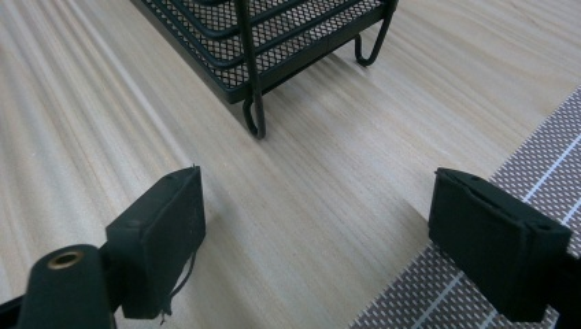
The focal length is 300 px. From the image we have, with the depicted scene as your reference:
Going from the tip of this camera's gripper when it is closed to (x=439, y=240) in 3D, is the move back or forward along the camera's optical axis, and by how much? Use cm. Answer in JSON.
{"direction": "back", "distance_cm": 1.7}

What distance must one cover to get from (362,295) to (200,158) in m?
0.08

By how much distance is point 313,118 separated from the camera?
0.13 meters

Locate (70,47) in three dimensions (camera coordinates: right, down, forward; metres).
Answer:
(-0.111, -0.059, 0.149)

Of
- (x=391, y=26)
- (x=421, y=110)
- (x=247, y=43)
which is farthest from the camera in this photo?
(x=391, y=26)

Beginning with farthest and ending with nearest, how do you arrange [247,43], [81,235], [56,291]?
[81,235], [247,43], [56,291]

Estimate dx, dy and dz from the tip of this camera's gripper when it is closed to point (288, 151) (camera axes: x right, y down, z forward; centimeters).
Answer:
(-0.9, -1.2, 0.6)

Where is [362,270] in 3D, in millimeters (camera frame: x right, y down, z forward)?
(23, 34, 96)

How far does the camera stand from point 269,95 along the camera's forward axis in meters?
0.13

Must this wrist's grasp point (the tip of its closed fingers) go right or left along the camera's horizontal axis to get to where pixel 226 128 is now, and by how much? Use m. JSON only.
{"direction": "left", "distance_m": 0.035}

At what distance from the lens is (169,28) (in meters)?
0.10

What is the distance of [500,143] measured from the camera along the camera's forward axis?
0.389 feet

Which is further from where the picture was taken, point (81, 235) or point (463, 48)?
point (463, 48)

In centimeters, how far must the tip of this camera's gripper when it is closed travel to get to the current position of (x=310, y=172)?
0.4

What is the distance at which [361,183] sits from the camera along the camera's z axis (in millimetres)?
111

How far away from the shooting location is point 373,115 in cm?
12.6

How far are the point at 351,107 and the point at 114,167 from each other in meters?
0.10

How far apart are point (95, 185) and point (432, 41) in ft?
0.54

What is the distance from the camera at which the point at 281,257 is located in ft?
0.32

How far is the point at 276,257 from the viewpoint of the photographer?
0.10 metres

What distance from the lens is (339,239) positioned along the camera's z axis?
0.10 m

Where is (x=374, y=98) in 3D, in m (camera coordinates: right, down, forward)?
(0.037, -0.029, 0.131)

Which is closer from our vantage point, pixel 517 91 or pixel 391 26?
pixel 517 91

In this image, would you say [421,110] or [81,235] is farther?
[421,110]

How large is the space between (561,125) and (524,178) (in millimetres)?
35

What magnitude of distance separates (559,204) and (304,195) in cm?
9.0

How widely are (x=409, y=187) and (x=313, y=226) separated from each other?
39 mm
